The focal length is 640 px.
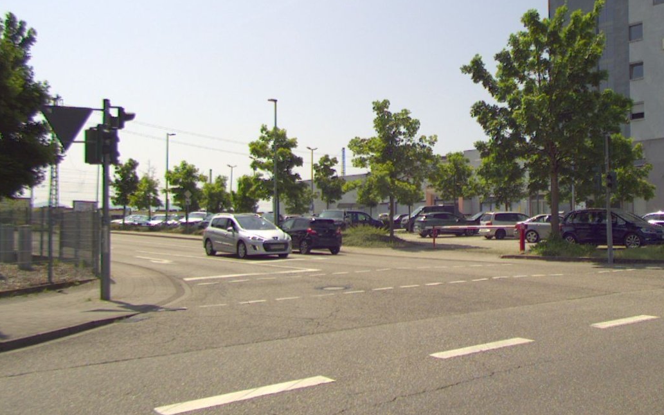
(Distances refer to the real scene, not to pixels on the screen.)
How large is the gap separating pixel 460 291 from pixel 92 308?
6300 mm

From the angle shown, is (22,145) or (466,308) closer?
(466,308)

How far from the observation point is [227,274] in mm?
16277

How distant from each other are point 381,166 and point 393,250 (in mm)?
4503

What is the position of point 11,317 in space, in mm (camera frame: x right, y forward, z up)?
(-4152, 8951, -1385)

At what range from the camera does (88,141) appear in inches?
473

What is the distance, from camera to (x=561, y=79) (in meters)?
21.5

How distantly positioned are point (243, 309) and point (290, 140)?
28941 mm

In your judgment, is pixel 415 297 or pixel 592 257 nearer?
pixel 415 297

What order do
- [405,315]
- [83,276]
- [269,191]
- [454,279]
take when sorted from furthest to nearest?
[269,191]
[83,276]
[454,279]
[405,315]

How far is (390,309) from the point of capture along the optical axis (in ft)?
32.2

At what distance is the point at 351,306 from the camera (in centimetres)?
1019

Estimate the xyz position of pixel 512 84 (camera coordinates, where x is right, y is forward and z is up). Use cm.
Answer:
(688, 2366, 450)

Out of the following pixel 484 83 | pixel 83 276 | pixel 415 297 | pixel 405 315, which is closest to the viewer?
pixel 405 315

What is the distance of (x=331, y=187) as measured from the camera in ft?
189

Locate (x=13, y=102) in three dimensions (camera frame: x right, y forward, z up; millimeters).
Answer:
(-10087, 21862, 3234)

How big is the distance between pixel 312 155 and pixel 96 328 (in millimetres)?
51378

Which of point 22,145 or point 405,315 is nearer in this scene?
point 405,315

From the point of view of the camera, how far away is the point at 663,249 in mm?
19778

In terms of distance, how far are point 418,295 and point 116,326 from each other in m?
5.14

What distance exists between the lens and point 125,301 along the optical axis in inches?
450

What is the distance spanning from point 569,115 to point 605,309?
519 inches

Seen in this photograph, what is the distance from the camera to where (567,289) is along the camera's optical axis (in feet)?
39.8
